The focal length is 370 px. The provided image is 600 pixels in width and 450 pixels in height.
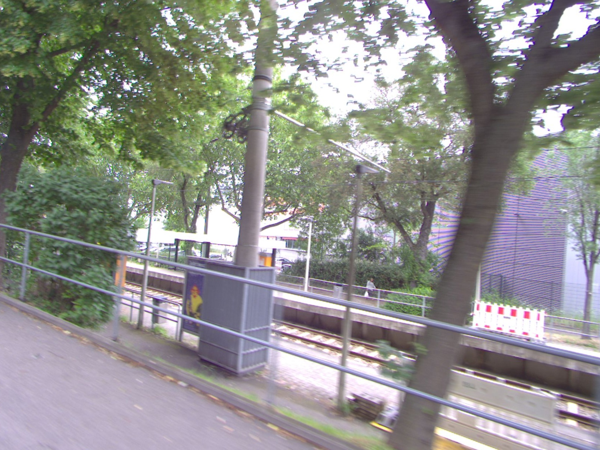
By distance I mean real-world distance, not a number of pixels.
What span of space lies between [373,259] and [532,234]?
512 inches

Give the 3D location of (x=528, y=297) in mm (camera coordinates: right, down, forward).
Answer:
(16467, 5107, 27441)

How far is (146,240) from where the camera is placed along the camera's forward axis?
12.1 m

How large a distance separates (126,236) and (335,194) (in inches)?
719

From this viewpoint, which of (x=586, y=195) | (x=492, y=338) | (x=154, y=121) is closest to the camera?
(x=154, y=121)

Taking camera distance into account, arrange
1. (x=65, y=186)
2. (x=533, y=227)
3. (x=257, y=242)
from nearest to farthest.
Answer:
(x=65, y=186) < (x=257, y=242) < (x=533, y=227)

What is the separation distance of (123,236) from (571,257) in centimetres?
2895

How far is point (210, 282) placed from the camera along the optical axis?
805cm

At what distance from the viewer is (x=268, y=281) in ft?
26.0

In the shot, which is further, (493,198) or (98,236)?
(98,236)

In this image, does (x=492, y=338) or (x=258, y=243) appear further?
(x=492, y=338)

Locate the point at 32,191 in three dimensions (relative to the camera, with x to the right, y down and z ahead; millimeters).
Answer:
(-3904, -474, 5235)

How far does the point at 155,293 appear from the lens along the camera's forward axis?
22.8 metres

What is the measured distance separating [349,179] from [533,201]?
48.3ft

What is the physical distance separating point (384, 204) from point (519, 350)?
13121mm

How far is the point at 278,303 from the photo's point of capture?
18.2 m

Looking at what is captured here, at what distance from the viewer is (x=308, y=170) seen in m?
26.3

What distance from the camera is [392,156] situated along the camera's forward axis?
20.9 ft

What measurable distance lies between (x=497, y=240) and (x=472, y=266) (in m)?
0.27

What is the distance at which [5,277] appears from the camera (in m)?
7.18

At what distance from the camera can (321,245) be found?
3889 centimetres

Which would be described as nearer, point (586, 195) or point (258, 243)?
point (258, 243)

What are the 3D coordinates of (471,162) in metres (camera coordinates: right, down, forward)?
(1.41, -0.50, 3.14)
